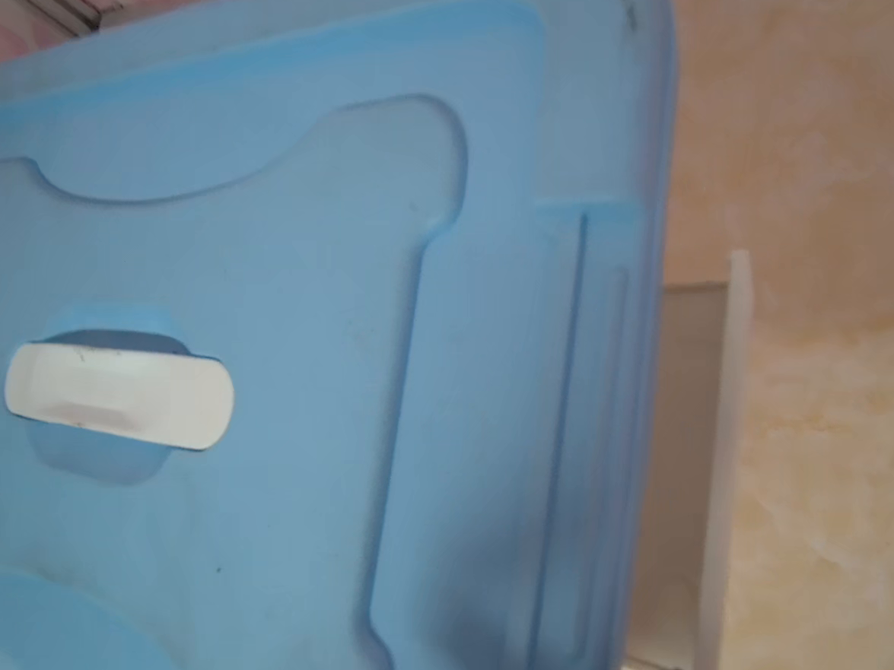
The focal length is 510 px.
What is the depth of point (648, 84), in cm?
10.4
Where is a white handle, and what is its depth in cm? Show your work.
Position in the image: (120, 395)
Edges: (113, 435), (126, 350)
Size in the image = √((126 - 113)² + (435 - 350)²) = 86 px
True size ≈ 2.5 cm
Distance = focal length · true size / size in the image = 510 · 2.5 / 86 = 14.8 cm
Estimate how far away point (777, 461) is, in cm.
24.5
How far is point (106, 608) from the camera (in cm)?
15.1
